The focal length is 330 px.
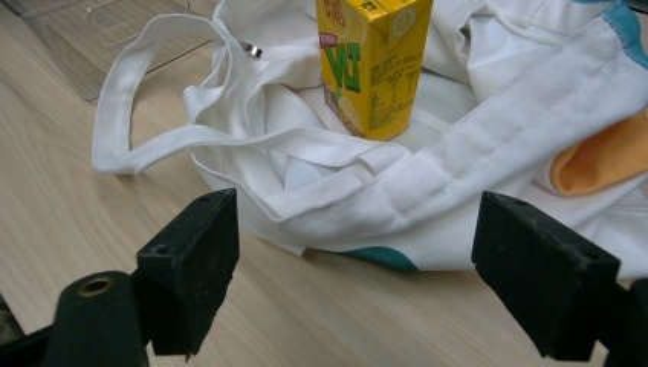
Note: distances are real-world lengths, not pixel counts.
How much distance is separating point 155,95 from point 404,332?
274mm

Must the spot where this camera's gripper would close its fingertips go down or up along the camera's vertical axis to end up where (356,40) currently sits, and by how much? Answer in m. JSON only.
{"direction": "up", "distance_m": 0.085}

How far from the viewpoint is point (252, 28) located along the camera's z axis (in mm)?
299

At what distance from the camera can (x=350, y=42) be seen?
19.0 centimetres

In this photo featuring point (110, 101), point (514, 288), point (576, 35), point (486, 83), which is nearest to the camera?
point (514, 288)

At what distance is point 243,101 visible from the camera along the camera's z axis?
0.774 feet

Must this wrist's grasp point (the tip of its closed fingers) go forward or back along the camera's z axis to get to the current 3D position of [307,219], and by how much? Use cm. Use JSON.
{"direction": "forward", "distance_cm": 4.7}

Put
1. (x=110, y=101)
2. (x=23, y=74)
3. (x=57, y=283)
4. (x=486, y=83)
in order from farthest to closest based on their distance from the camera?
1. (x=23, y=74)
2. (x=110, y=101)
3. (x=486, y=83)
4. (x=57, y=283)

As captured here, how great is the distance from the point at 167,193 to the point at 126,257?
0.161ft

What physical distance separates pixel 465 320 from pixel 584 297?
128 millimetres

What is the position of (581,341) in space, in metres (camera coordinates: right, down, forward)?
(0.052, 0.032, 0.067)

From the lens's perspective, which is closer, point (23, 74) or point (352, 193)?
point (352, 193)

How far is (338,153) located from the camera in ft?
0.66

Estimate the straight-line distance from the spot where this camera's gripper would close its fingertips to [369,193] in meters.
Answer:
0.06

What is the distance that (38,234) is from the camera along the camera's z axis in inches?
8.33

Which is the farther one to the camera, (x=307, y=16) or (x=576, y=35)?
(x=307, y=16)

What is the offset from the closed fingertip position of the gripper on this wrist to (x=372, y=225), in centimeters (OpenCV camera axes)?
(1.6, 1.5, 5.5)

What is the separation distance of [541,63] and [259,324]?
198 millimetres

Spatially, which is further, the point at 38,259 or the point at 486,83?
the point at 486,83

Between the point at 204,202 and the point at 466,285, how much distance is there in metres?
0.16

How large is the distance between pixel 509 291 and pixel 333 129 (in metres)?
0.20

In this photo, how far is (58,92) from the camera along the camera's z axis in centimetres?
29.8

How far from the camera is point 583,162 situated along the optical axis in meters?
0.18

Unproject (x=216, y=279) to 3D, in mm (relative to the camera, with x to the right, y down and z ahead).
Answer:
(-26, 23, 81)

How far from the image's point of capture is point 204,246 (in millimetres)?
75

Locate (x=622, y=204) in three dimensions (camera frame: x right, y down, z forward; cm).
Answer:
(18.2, 1.3, 20.0)

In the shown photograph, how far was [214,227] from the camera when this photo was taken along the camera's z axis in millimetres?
80
